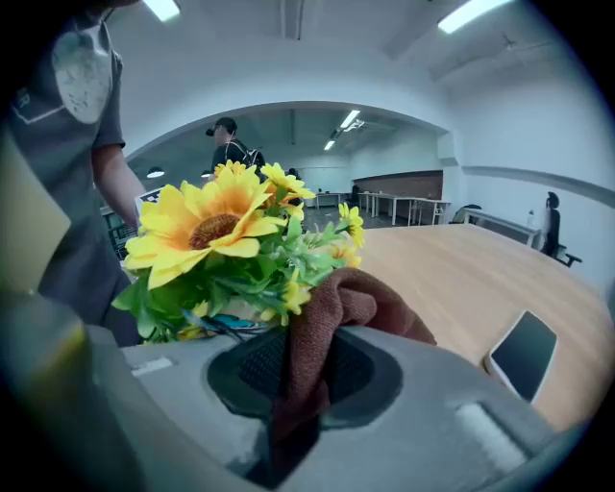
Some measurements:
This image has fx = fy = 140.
1. quick q: the point at x=281, y=118 under 6 feet from the cam?
No.
2. Check which of the point at x=411, y=159 and the point at x=264, y=121 is farther from the camera. Use a full sentence.
Checking the point at x=411, y=159 against the point at x=264, y=121, the farther from the camera turns out to be the point at x=264, y=121.
3. Given the point at x=440, y=190 and the point at x=367, y=129, return the one farther from the camera. Use a full sentence.
When the point at x=440, y=190 and the point at x=367, y=129 are compared by camera distance, the farther is the point at x=367, y=129.
4. Depth of the point at x=206, y=126 from the viewer? Use a full sentence.
From where the picture was taken, the point at x=206, y=126 is about 10 feet away.
5. Estimate how far the point at x=411, y=159 lies from the point at x=367, y=129 in the physical scene. Use a full sentence.
A string stretched from the point at x=367, y=129 to the point at x=411, y=159 would measure 6 feet.
6. Are the camera and the point at x=439, y=275 less than 2 feet apart?
Yes.
